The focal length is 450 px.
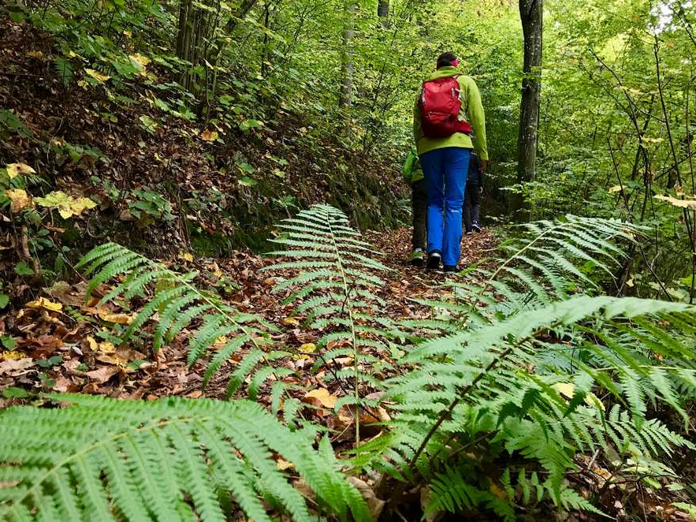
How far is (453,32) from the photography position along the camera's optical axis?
10.5m

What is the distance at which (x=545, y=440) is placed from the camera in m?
1.33

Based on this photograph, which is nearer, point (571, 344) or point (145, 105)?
point (571, 344)

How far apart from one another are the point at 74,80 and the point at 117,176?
125cm

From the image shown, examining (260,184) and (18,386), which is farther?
(260,184)

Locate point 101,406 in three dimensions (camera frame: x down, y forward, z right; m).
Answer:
(0.31, 0.98, -0.52)

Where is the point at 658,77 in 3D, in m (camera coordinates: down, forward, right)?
(-1.25, 3.03, 2.12)

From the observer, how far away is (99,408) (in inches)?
38.0

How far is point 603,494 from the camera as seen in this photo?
163 centimetres

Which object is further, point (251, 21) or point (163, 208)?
point (251, 21)

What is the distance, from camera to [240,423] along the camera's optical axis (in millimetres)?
976

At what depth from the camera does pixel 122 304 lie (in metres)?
3.31

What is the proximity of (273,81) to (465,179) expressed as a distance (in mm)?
3681

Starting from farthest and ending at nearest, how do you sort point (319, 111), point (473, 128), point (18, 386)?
point (319, 111) > point (473, 128) > point (18, 386)

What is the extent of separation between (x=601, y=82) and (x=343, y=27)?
5.39 meters

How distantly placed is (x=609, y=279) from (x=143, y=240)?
3.90 meters

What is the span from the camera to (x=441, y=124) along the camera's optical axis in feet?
15.3

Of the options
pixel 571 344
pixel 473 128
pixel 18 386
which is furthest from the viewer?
pixel 473 128

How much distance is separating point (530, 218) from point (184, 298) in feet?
18.9

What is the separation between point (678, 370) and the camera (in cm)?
111

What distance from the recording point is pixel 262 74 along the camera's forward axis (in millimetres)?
7843

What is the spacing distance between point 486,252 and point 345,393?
5.03 meters

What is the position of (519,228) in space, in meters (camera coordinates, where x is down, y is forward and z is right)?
(-0.44, 6.03, 2.31)
